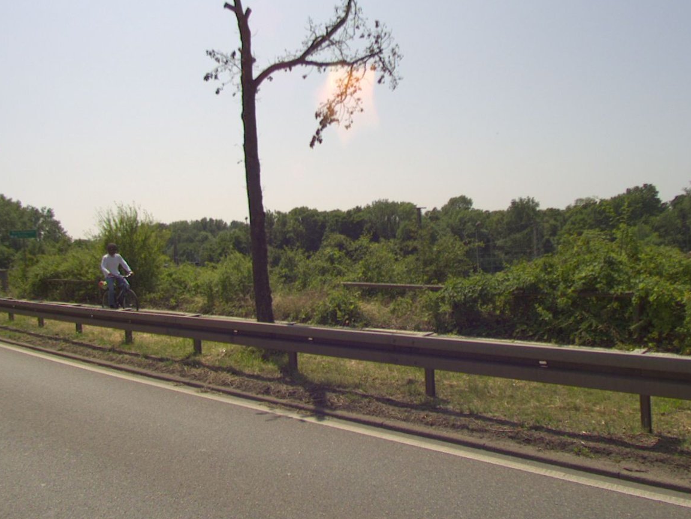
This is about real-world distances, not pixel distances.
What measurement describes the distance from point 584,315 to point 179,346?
6.34m

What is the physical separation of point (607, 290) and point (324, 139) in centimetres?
478

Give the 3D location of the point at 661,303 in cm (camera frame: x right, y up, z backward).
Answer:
(421, -58, -823)

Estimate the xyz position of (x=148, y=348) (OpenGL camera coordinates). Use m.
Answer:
(-3.15, -1.38, -9.35)

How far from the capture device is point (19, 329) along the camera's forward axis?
12.8 m

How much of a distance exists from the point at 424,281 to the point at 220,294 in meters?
5.36

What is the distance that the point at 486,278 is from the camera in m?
9.89

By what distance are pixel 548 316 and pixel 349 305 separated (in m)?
3.66

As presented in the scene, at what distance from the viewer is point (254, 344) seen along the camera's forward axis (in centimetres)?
727

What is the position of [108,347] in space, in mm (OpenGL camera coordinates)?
(-4018, -1437, -9892)

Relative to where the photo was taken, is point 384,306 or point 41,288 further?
point 41,288

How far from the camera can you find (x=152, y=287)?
16865 millimetres

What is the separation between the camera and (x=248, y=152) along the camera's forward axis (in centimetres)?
833

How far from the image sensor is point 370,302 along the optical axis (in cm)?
1227

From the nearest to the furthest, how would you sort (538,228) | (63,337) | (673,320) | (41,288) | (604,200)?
(673,320) < (604,200) < (63,337) < (41,288) < (538,228)

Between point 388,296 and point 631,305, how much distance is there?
5.24m

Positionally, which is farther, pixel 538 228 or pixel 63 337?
pixel 538 228

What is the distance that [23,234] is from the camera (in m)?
22.9

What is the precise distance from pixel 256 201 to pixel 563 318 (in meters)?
4.81

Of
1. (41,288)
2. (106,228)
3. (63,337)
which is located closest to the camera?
(63,337)

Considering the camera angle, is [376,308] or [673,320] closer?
[673,320]

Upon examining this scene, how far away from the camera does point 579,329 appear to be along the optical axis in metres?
8.85

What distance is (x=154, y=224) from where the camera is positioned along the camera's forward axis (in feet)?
57.5
